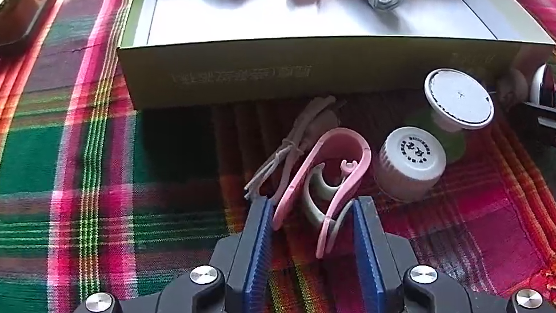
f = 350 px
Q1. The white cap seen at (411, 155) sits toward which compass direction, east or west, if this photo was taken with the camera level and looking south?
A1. West

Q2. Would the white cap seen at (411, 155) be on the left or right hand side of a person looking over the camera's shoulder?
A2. Right

